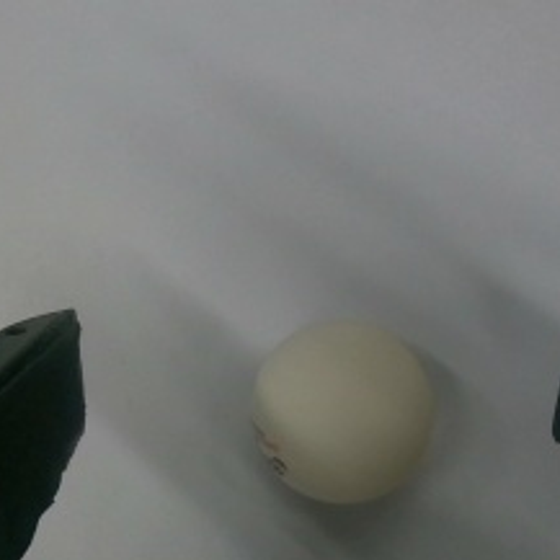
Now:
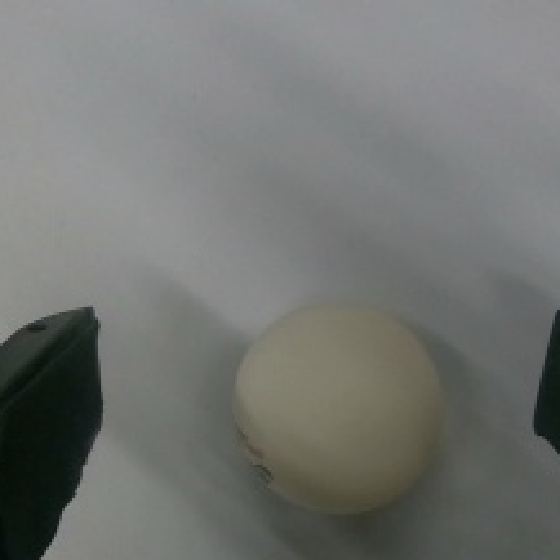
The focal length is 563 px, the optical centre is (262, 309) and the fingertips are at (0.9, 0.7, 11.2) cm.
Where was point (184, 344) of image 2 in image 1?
[198, 353]
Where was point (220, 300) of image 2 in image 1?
[232, 316]
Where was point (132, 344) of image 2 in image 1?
[145, 349]
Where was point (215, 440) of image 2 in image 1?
[228, 438]
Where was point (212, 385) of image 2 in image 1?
[225, 389]
